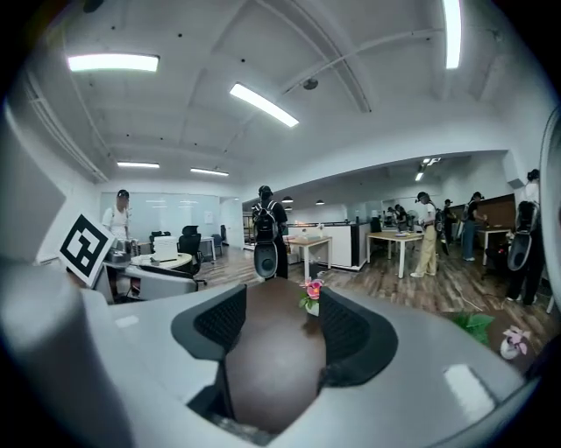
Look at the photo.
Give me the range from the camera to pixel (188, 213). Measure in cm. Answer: Somewhere near 424.5 centimeters.
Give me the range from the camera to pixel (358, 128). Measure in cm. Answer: Somewhere near 222.3 centimeters.
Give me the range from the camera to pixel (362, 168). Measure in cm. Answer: Somewhere near 230.4 centimeters.
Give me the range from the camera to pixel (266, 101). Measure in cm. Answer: Somewhere near 144.1 centimeters.
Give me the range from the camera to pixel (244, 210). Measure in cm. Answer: Somewhere near 597.2 centimeters.
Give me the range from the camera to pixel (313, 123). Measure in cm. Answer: Somewhere near 280.2 centimeters.
